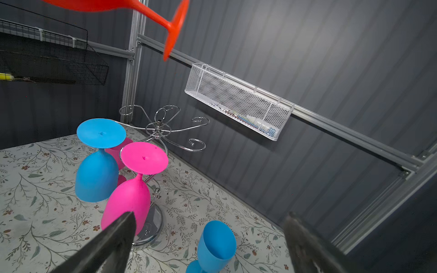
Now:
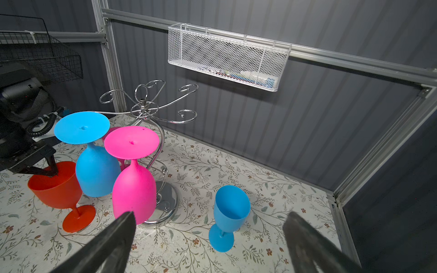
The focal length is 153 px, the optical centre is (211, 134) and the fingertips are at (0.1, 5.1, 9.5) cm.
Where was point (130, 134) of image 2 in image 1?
[145, 149]
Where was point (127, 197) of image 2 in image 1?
[122, 209]
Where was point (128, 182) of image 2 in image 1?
[127, 194]
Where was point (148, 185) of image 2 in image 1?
[144, 201]
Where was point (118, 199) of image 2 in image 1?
[111, 209]
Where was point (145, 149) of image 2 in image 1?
[155, 166]
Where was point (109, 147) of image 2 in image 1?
[124, 157]
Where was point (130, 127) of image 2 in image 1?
[145, 143]
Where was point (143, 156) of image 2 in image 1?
[151, 173]
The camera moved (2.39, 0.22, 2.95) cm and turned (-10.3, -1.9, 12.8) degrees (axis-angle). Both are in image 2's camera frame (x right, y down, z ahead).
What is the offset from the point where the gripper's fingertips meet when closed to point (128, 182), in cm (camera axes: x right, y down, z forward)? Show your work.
In image 1: (127, 194)
Lens distortion: small
With the camera's turn undone = (127, 194) rotated by (10.3, 1.9, -12.8) degrees = (149, 179)
Parallax in x = 149 - 128 = 21 px
Pixels from centre = 149 - 211 = -62 px
Depth = (focal length * move right - pixels from centre * move ahead) / parallax = (153 * 2.39 - (-62) * 2.95) / 21 = (365.67 - (-182.9)) / 21 = 548.57 / 21 = 26.1 cm
Right of the camera ≈ -14.2 cm
Down from the camera ≈ 7.7 cm
Offset = (right, down, depth) - fingertips = (-14.2, 7.7, 26.1) - (0.1, 5.1, 9.5) = (-14.3, 2.6, 16.6) cm
Between the fingers? no
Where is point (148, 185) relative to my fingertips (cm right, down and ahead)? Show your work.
In image 1: (144, 201)
Lens distortion: small
With the camera's turn undone = (144, 201) rotated by (10.3, 1.9, -12.8) degrees = (166, 181)
Parallax in x = 166 - 148 = 18 px
Pixels from centre = 166 - 211 = -45 px
Depth = (focal length * move right - pixels from centre * move ahead) / parallax = (153 * 2.39 - (-45) * 2.95) / 18 = (365.67 - (-132.75)) / 18 = 498.42 / 18 = 27.7 cm
Right of the camera ≈ -11.4 cm
Down from the camera ≈ 8.6 cm
Offset = (right, down, depth) - fingertips = (-11.4, 8.6, 27.7) - (0.1, 5.1, 9.5) = (-11.5, 3.5, 18.2) cm
Between the fingers? no
